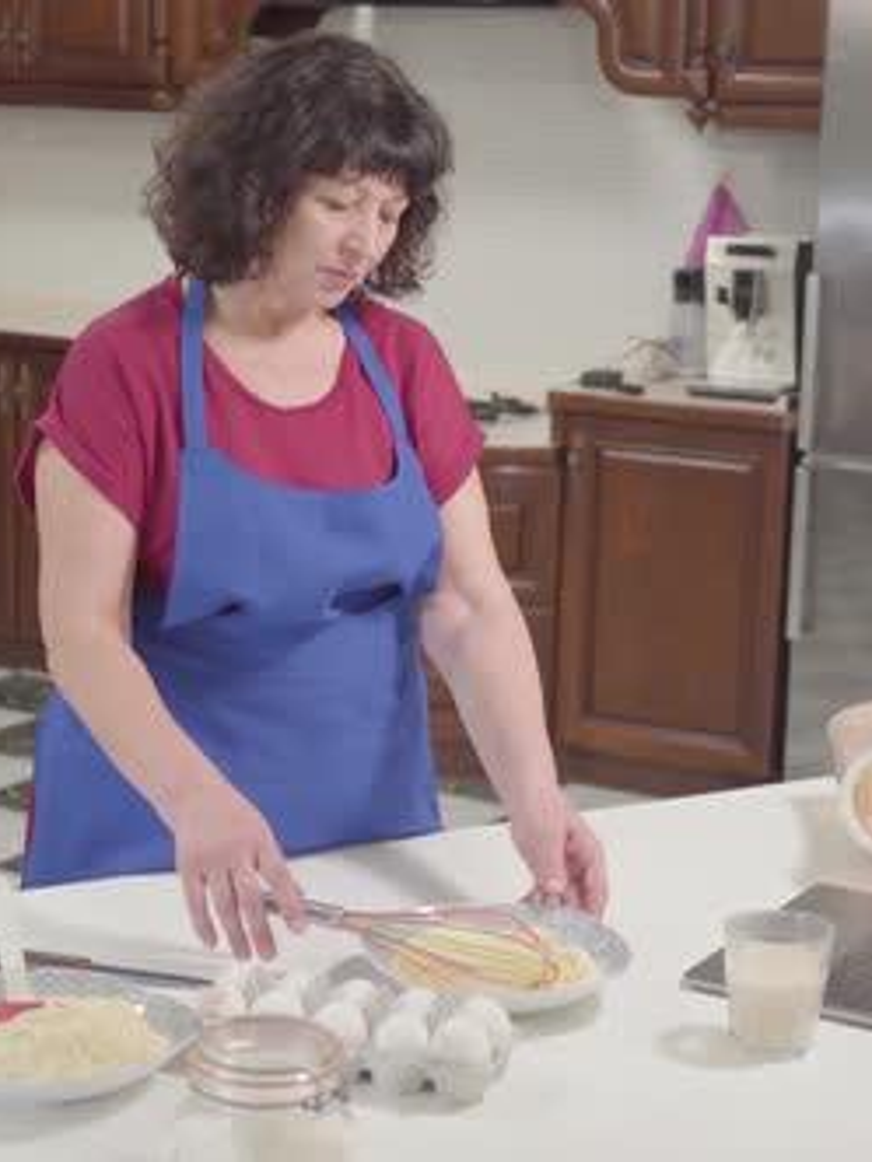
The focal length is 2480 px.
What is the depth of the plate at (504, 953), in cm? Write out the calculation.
Edge pixels: (365, 951), (628, 951)
Physical size ≈ 21.6 cm
Size in pixels = 628 - 365 = 263 px
Depth = focal length · physical size / size in pixels = 2480 · 21.6 / 263 = 203.7 cm
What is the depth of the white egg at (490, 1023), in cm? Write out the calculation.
Edge pixels: (462, 1000), (513, 1046)
Physical size ≈ 5.0 cm
Size in pixels = √((513 - 462)² + (1046 - 1000)²) = 69 px
Depth = focal length · physical size / size in pixels = 2480 · 5.0 / 69 = 179.7 cm
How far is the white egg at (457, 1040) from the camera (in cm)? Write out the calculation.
Edge pixels: (428, 1045), (493, 1046)
Physical size ≈ 4.6 cm
Size in pixels = √((493 - 428)² + (1046 - 1045)²) = 65 px
Depth = focal length · physical size / size in pixels = 2480 · 4.6 / 65 = 175.5 cm
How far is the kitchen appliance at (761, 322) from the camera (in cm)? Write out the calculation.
Edge pixels: (757, 234), (751, 391)
Physical size ≈ 33.1 cm
Size in pixels = √((757 - 751)² + (391 - 234)²) = 157 px
Depth = focal length · physical size / size in pixels = 2480 · 33.1 / 157 = 522.9 cm
